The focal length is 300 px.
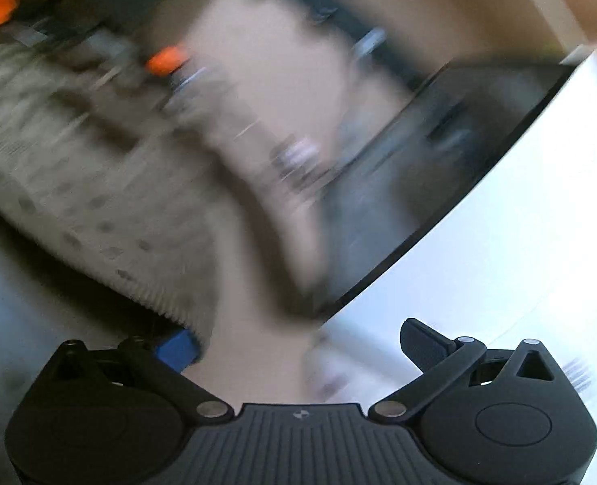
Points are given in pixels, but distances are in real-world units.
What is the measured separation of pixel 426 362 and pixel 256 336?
0.567 feet

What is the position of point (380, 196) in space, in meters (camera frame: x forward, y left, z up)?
(0.391, -0.108, 0.062)

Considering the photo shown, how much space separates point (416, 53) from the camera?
1.621 feet

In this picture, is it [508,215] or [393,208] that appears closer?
[508,215]

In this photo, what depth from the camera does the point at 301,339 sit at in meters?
0.281

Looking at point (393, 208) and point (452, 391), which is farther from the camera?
point (393, 208)

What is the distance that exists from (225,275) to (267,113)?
0.433m

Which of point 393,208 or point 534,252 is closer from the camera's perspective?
point 534,252

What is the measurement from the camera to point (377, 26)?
0.476m

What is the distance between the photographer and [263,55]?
53.3cm

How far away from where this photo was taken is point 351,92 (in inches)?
22.07

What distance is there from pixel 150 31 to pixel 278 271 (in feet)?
2.010

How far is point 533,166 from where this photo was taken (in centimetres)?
21.6

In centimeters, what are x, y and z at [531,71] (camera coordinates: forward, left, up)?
(23.3, -27.0, 20.3)

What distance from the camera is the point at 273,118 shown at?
594 millimetres

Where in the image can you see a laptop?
[439,170]

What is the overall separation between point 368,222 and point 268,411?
335 millimetres

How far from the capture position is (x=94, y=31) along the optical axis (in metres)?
0.436
